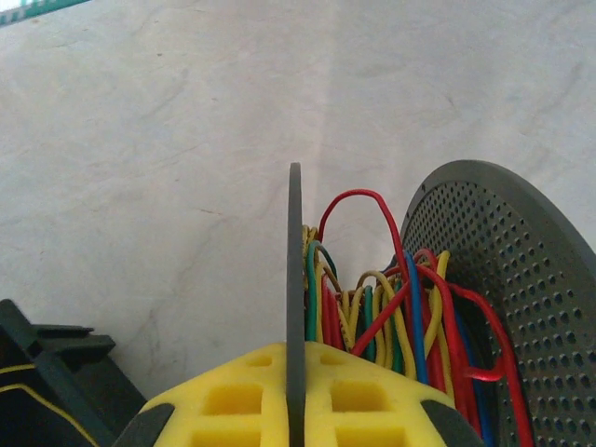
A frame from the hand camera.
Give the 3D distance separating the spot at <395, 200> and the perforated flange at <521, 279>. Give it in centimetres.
18.7
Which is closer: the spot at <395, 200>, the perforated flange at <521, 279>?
perforated flange at <521, 279>
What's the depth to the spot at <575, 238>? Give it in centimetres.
9.0
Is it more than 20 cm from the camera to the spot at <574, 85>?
Yes.
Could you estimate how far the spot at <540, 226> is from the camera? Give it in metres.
0.098
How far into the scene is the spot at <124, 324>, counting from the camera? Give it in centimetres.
26.7
